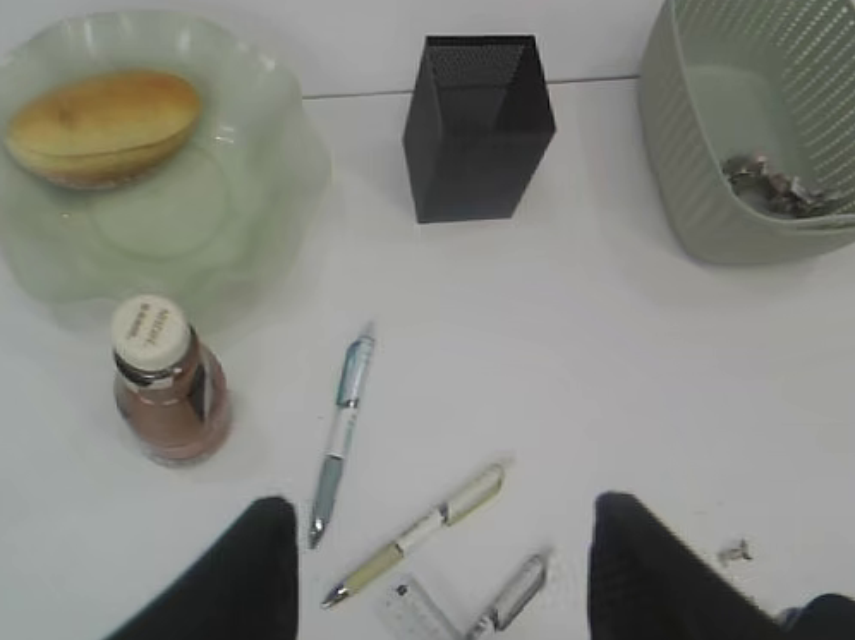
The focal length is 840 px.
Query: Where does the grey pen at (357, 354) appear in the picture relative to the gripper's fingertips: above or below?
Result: Above
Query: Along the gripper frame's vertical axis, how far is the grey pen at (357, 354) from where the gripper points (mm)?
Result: Down: 135 mm
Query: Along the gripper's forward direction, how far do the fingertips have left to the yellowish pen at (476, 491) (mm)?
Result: 355 mm
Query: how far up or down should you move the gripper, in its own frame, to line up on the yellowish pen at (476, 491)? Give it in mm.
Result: Down: 208 mm
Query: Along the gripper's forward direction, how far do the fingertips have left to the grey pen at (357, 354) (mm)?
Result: 402 mm
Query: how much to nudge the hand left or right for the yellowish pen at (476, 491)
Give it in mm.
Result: Right: 24 mm
